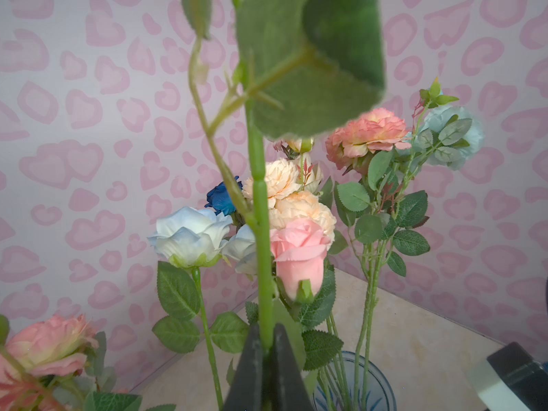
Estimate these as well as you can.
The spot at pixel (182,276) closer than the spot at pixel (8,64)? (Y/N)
Y

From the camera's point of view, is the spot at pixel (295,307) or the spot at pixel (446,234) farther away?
spot at pixel (446,234)

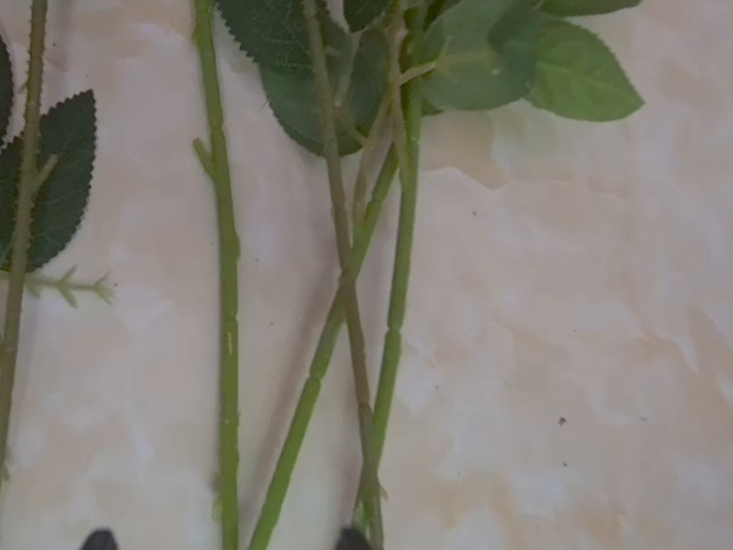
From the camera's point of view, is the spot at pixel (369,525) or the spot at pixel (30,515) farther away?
spot at pixel (369,525)

